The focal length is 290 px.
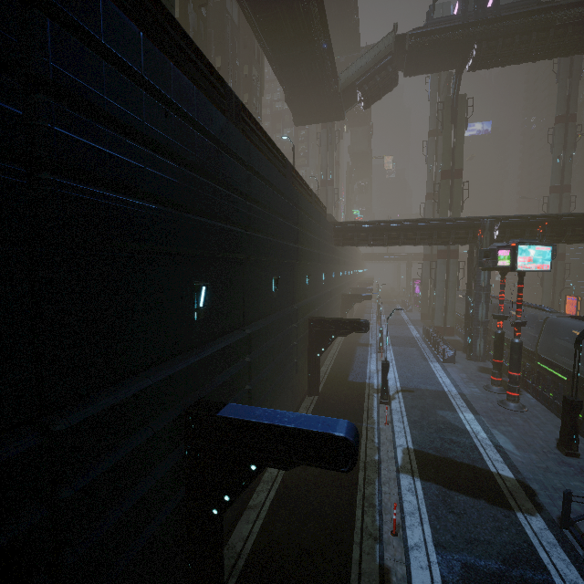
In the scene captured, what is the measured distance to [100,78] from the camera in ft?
13.7

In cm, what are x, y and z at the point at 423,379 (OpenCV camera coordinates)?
(955, 631, 2116)

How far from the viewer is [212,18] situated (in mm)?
26797

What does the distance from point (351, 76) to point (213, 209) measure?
31.6 m

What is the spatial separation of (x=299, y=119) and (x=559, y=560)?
39.2 m

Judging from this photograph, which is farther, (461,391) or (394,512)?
(461,391)

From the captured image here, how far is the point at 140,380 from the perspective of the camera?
5258 mm

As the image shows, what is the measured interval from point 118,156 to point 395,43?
35.5m

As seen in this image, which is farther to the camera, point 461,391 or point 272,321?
point 461,391

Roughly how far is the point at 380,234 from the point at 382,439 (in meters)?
17.7

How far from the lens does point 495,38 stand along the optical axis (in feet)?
88.2

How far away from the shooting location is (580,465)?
11.9m

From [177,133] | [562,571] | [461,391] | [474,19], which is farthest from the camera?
[474,19]

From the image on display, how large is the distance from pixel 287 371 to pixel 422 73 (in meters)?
35.9

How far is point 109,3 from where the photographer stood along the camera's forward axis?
426 cm

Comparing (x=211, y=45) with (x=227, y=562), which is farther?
(x=211, y=45)

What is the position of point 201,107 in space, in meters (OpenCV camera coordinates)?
(-2.03, -4.14, 6.54)

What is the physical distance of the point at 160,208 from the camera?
212 inches

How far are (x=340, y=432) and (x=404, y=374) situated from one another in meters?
18.7

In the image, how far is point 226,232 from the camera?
7.81 m

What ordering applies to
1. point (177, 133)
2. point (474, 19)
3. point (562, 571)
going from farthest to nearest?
point (474, 19) > point (562, 571) > point (177, 133)

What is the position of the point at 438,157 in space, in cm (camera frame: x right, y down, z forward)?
(2136, -1963, 4259)

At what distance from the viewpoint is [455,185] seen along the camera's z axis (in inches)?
1302
